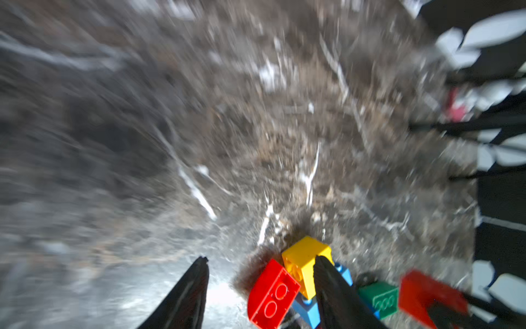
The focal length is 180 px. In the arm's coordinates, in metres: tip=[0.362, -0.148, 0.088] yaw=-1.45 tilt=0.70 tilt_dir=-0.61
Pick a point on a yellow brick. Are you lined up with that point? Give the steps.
Yellow brick: at (298, 256)
Spot straight below the gripper: (215, 223)
Gap right in the image ≈ 0.079 m
Gap up in the image ≈ -0.038 m
Image right, in the arm's axes = (cos(yaw), sin(yaw)) = (cos(-1.45), sin(-1.45)) = (0.121, -0.993)
Image up, in the arm's axes = (-sin(yaw), cos(yaw)) = (0.993, 0.121)
Move = gap right * image right + gap up * image up = 0.079 * (0.121, -0.993) + (-0.038) * (0.993, 0.121) = (-0.028, -0.083) m
New position = tip + move = (0.362, -0.148) + (-0.028, -0.083) = (0.334, -0.231) m
Length of the move = sqrt((-0.028)^2 + (-0.083)^2) = 0.088 m
Lined up (within 0.02 m)? 0.088 >= 0.02, so no
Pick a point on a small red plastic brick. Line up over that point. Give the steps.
Small red plastic brick: at (276, 288)
Spot straight below the gripper: (215, 223)
Gap right in the image ≈ 0.050 m
Gap up in the image ≈ -0.057 m
Image right, in the arm's axes = (cos(yaw), sin(yaw)) = (cos(-1.45), sin(-1.45)) = (0.121, -0.993)
Image up, in the arm's axes = (-sin(yaw), cos(yaw)) = (0.993, 0.121)
Move = gap right * image right + gap up * image up = 0.050 * (0.121, -0.993) + (-0.057) * (0.993, 0.121) = (-0.051, -0.057) m
New position = tip + move = (0.362, -0.148) + (-0.051, -0.057) = (0.311, -0.205) m
Length of the move = sqrt((-0.051)^2 + (-0.057)^2) = 0.076 m
Lined up before moving (within 0.02 m)? 0.076 >= 0.02, so no
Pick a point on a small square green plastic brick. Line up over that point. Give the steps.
Small square green plastic brick: at (380, 294)
Spot straight below the gripper: (215, 223)
Gap right in the image ≈ 0.219 m
Gap up in the image ≈ -0.115 m
Image right, in the arm's axes = (cos(yaw), sin(yaw)) = (cos(-1.45), sin(-1.45)) = (0.121, -0.993)
Image up, in the arm's axes = (-sin(yaw), cos(yaw)) = (0.993, 0.121)
Move = gap right * image right + gap up * image up = 0.219 * (0.121, -0.993) + (-0.115) * (0.993, 0.121) = (-0.088, -0.231) m
New position = tip + move = (0.362, -0.148) + (-0.088, -0.231) = (0.274, -0.379) m
Length of the move = sqrt((-0.088)^2 + (-0.231)^2) = 0.247 m
Lined up before moving (within 0.02 m)? 0.247 >= 0.02, so no
